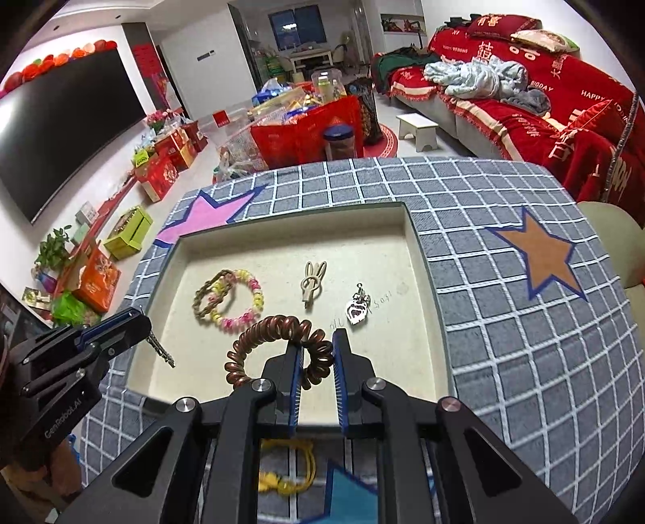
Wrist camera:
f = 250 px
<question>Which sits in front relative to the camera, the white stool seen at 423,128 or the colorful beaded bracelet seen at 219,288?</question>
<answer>Between the white stool seen at 423,128 and the colorful beaded bracelet seen at 219,288, the one that comes first in depth is the colorful beaded bracelet.</answer>
